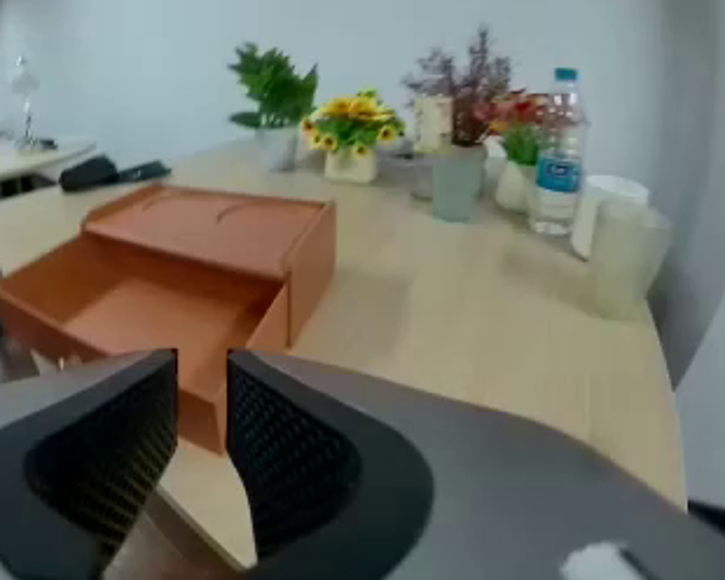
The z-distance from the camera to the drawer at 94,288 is 32 cm.
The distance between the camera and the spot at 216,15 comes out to 97 cm.
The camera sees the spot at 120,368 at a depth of 9 cm.
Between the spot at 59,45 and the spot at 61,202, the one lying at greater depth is the spot at 59,45.
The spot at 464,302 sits 38 cm from the camera.
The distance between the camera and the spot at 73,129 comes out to 168 cm.
